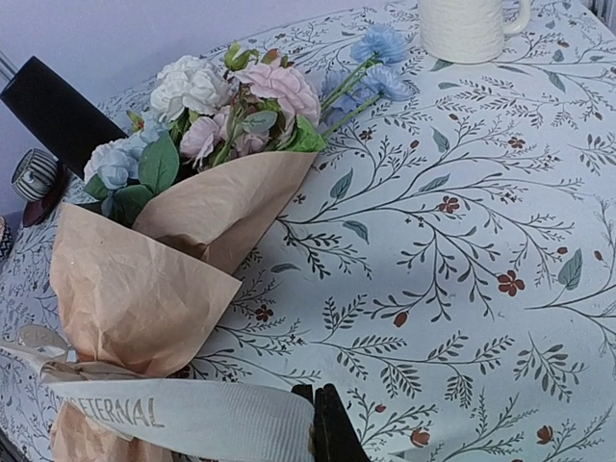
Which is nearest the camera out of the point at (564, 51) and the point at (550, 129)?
the point at (550, 129)

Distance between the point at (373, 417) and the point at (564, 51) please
42.6 centimetres

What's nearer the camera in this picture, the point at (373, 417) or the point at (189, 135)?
the point at (373, 417)

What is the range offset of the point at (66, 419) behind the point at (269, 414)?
7.9 centimetres

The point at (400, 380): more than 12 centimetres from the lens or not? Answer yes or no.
yes

